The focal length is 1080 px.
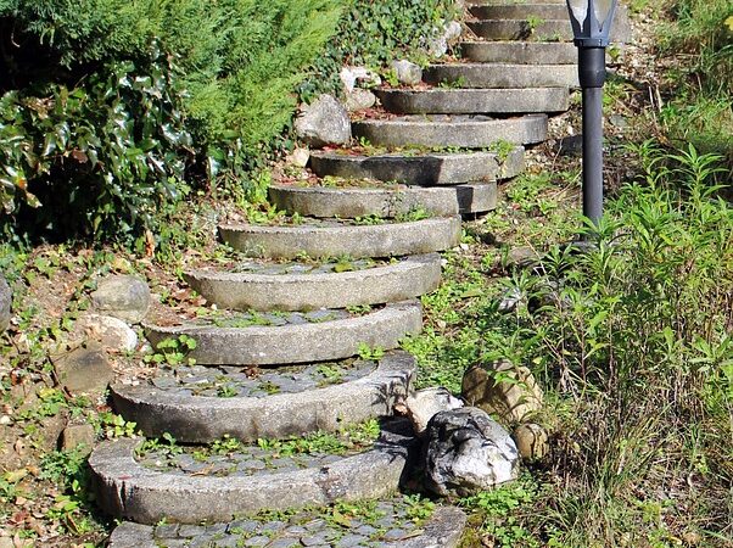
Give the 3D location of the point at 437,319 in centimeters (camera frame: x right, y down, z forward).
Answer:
(42, 27, 638)

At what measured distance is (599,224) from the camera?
5191mm

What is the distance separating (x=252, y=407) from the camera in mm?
5207

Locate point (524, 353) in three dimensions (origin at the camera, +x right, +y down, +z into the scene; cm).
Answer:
(71, 36, 487)

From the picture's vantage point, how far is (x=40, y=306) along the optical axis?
586cm

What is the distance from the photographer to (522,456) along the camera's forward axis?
15.9 feet

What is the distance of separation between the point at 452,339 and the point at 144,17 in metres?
2.45

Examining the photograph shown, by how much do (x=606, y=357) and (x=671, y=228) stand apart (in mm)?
668

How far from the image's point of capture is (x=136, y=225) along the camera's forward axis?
6410 millimetres

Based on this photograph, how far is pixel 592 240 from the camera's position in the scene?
5.71 meters

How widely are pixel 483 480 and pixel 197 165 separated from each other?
3197 millimetres

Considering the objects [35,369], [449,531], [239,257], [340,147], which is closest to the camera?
[449,531]

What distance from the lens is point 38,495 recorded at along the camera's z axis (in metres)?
5.23

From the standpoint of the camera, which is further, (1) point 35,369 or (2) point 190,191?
(2) point 190,191

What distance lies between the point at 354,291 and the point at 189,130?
1444mm

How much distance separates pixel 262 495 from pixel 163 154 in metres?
2.42

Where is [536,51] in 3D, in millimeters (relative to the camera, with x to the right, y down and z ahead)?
(1387, -1815, 8828)

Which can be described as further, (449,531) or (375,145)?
(375,145)

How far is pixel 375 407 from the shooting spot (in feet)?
17.7

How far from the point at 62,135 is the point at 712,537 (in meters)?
3.69

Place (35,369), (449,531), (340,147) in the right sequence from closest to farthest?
(449,531) < (35,369) < (340,147)

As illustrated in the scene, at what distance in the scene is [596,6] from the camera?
19.2 ft

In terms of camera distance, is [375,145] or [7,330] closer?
[7,330]
